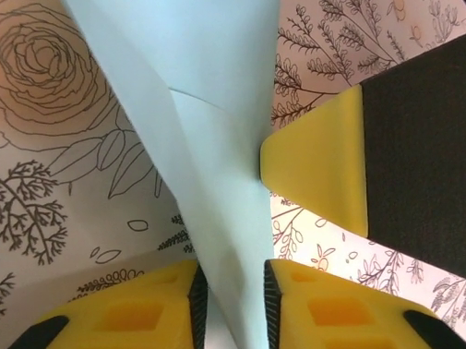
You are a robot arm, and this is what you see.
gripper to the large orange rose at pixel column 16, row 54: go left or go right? Aligning the TCP with the large orange rose at pixel column 16, row 54 requires a shift to the left.
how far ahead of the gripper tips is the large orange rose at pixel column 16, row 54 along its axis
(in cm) The gripper's remaining advance to be level with the large orange rose at pixel column 16, row 54 is 1.0cm.
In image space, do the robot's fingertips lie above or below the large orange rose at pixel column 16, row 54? In the photo, the robot's fingertips are below the large orange rose at pixel column 16, row 54.
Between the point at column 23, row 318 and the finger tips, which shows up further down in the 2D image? The point at column 23, row 318 is further down in the 2D image.
